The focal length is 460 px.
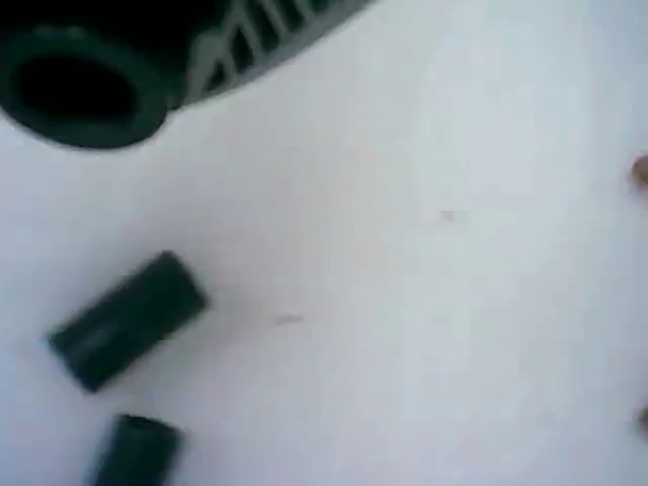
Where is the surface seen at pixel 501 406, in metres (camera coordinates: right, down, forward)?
(0.095, 0.088, 0.238)

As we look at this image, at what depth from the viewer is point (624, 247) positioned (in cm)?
23.1

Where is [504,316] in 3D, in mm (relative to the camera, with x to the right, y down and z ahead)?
(98, 42, 242)

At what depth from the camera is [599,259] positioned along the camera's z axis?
23.3 centimetres

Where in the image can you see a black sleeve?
(80, 93)

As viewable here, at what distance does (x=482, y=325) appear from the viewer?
24.4cm

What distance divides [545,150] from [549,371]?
0.375 ft

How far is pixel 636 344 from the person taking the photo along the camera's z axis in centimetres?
22.5

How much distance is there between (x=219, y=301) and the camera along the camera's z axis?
0.284m

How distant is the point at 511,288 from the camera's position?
24.2cm

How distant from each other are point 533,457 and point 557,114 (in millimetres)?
177

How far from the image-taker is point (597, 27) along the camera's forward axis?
0.244m

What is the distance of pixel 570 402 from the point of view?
9.05 inches

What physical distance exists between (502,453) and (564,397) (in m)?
0.042

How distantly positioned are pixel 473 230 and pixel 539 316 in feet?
0.179
